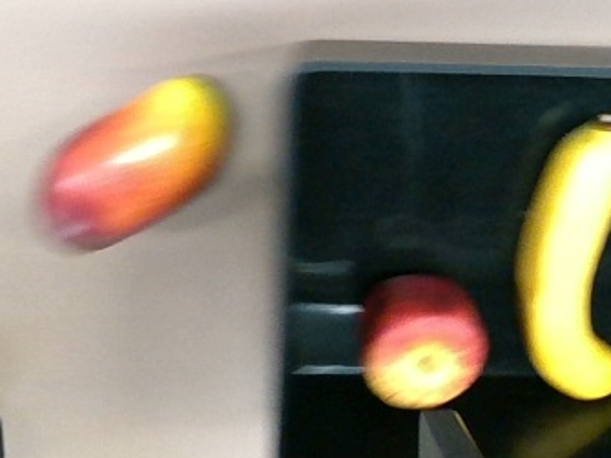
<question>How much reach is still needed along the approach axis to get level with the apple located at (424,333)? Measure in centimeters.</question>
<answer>22.6 centimeters more.</answer>
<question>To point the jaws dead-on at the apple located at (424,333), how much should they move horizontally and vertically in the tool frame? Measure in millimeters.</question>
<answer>Go 101 millimeters right and 53 millimeters down.</answer>
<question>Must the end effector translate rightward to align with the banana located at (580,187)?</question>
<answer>Yes.</answer>
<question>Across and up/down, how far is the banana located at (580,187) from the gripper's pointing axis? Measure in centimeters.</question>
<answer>You'd move 18.8 centimeters right and 2.9 centimeters up.</answer>
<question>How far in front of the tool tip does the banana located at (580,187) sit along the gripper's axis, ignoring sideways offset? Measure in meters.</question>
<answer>About 0.233 meters, forward only.</answer>
